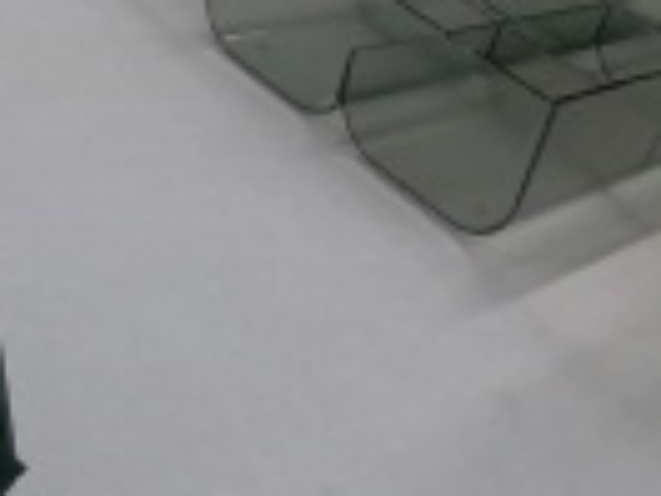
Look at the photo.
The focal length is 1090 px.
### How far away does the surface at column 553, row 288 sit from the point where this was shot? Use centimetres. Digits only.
26.2

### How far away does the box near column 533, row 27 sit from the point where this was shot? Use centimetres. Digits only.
33.3

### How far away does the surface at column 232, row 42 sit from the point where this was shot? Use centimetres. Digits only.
31.3

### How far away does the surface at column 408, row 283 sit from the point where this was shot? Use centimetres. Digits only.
25.1

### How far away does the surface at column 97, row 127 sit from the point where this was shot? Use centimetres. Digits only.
27.3

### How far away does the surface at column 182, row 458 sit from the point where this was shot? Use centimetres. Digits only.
19.5

